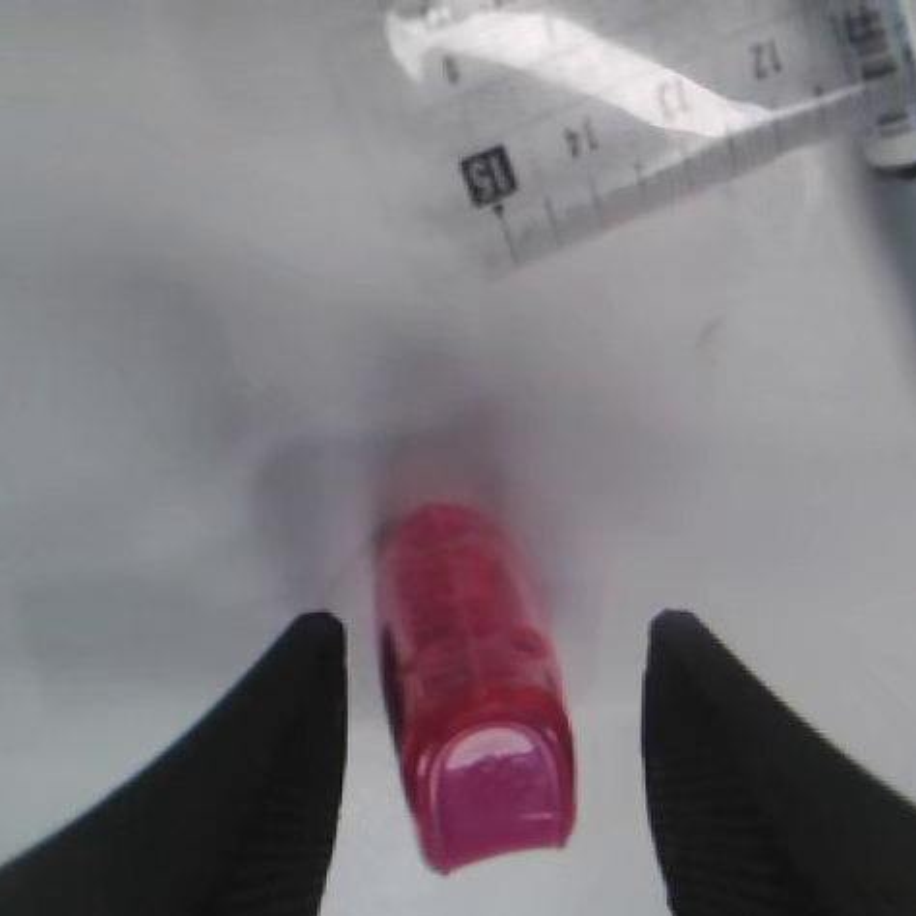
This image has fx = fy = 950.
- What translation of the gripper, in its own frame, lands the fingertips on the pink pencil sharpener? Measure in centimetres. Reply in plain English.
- I can touch the pink pencil sharpener with my fingertips by moving 0.3 cm to the left, 1.4 cm up and 1.8 cm back.
